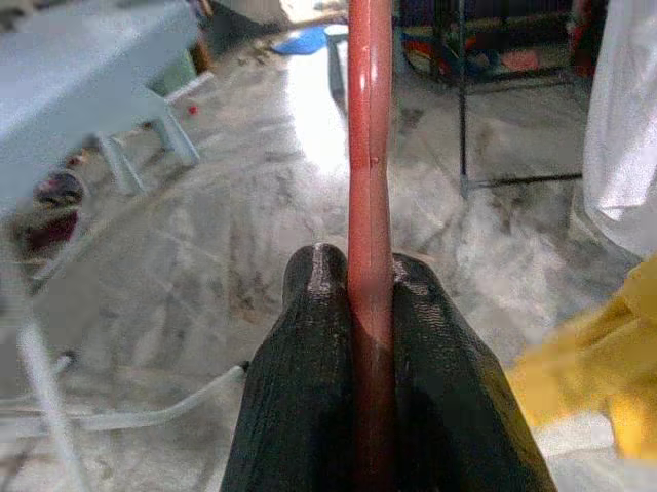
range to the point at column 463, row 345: 62 millimeters
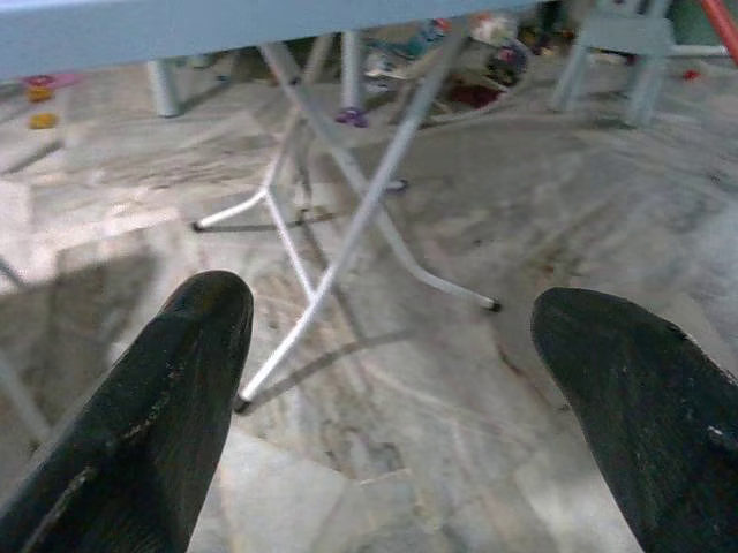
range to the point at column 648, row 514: 69 millimeters
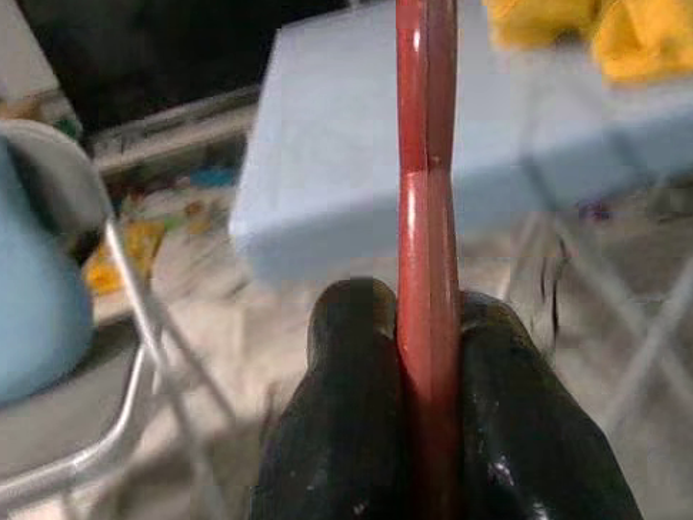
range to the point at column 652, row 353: 684 millimeters
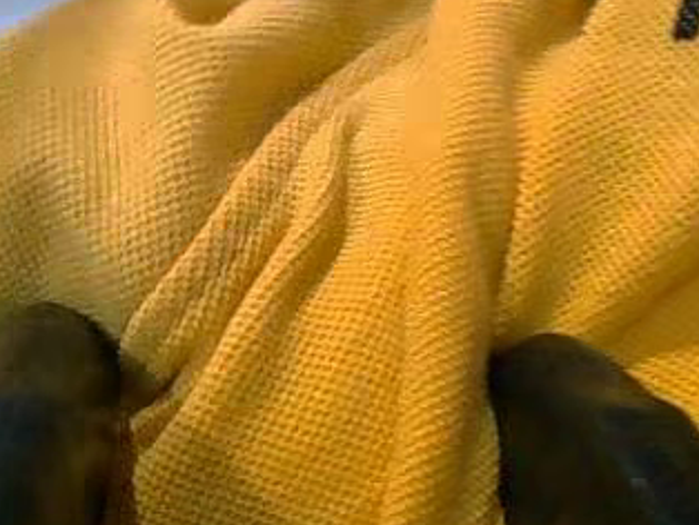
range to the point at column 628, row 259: 98 millimeters
